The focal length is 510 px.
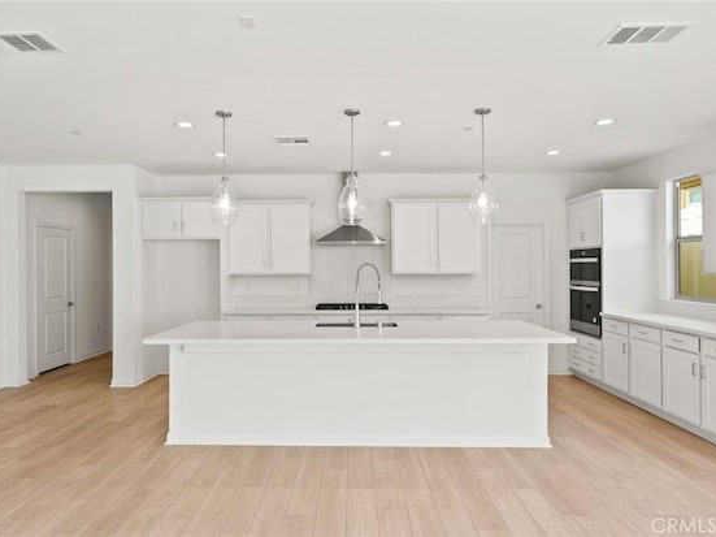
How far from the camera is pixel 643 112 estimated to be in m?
4.06

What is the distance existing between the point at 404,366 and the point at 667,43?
2659 millimetres

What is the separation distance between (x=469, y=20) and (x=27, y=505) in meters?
3.60

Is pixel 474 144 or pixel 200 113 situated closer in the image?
pixel 200 113

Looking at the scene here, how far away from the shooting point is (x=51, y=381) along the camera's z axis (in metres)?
6.17

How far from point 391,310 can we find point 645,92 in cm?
334

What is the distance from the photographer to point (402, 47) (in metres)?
2.80

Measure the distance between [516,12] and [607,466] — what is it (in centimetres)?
294

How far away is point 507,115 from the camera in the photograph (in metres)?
4.10

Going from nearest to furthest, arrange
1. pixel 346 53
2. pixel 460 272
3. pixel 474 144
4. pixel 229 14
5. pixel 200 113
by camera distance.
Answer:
pixel 229 14, pixel 346 53, pixel 200 113, pixel 474 144, pixel 460 272

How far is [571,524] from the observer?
2703 millimetres

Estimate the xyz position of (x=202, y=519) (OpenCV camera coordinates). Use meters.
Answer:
(-0.85, 1.37, 2.75)

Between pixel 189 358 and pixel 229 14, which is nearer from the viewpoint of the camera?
pixel 229 14

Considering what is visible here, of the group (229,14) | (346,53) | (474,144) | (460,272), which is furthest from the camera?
(460,272)

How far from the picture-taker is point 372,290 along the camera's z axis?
6.55m

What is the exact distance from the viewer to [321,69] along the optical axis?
3.10 metres

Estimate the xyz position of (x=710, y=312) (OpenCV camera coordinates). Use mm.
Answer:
(3275, 411, 4800)

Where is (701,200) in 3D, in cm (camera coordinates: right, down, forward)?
(329, -65, 494)

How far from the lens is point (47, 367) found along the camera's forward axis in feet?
22.2

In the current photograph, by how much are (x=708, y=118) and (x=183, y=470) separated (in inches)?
193

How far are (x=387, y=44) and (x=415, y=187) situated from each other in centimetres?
390

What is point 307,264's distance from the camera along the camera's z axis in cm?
622

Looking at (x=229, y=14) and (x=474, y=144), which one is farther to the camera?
(x=474, y=144)
